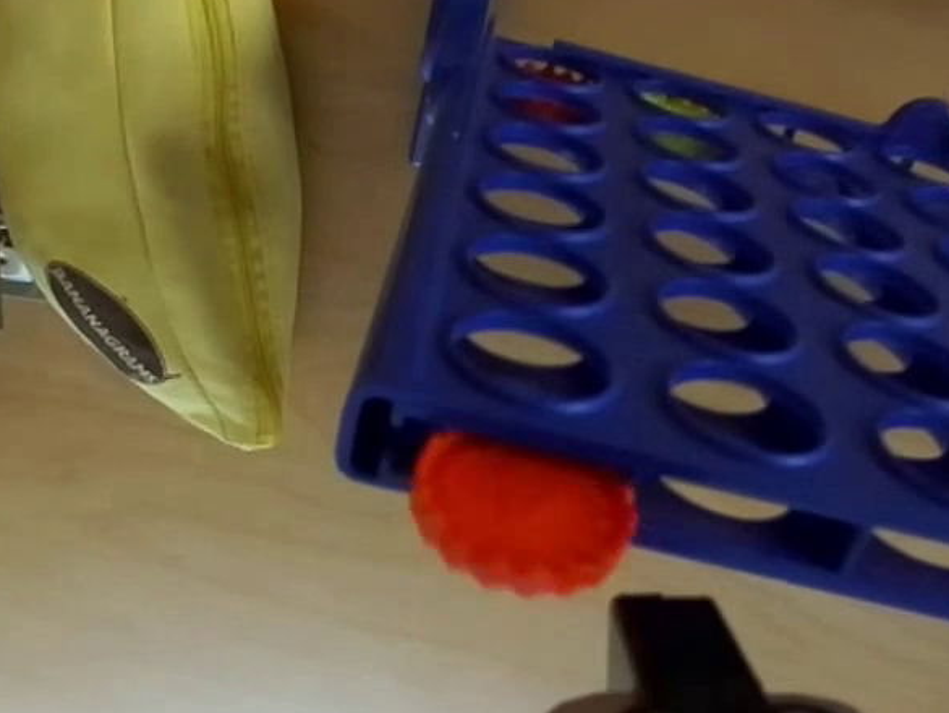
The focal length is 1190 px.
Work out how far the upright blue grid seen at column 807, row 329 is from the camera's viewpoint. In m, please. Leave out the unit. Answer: 0.206
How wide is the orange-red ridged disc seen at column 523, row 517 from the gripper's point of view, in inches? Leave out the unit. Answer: 0.8
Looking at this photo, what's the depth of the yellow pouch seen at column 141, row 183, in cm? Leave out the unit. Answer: 36.8
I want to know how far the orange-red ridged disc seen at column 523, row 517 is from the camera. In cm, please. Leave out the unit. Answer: 16.3
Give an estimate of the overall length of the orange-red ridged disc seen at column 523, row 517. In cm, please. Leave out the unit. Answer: 3.1
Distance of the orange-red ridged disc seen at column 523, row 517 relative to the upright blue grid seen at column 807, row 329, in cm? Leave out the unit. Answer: 7.5
